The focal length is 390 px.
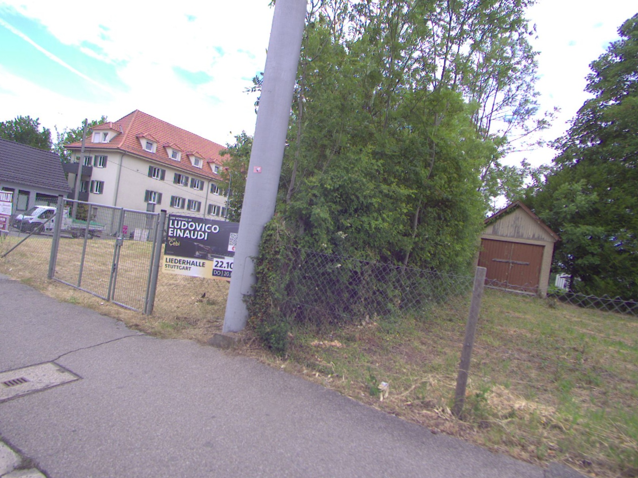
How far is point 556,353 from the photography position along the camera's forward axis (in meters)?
6.38

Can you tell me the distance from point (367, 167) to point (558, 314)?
8987 millimetres

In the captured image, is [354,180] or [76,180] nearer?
[354,180]

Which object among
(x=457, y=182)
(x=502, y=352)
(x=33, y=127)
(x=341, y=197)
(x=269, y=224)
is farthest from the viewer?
(x=33, y=127)

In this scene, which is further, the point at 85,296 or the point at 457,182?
the point at 457,182

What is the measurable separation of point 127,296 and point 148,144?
4598 cm

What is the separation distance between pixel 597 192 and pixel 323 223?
612 inches

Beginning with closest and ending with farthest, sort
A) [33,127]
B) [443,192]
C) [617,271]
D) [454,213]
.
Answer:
[443,192] → [454,213] → [617,271] → [33,127]

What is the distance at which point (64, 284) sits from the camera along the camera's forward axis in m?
7.05

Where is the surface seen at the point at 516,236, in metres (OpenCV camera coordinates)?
(8.46, -0.09, 17.16)

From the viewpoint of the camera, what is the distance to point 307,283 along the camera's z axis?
5.20 meters

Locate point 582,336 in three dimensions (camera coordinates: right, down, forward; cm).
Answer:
(542, 194, 825)

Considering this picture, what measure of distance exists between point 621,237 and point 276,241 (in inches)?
613

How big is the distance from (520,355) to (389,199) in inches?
122

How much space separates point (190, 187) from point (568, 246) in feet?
151

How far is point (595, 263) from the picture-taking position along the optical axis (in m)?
15.5

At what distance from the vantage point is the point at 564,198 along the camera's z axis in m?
16.6

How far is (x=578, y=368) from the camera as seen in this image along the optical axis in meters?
5.67

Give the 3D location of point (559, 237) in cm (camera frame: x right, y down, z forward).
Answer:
(976, -7, 1637)

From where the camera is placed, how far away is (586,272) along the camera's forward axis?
16204 mm

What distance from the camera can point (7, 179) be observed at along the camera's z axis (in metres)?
33.9

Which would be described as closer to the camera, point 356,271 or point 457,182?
point 356,271

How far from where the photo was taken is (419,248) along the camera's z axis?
26.6ft
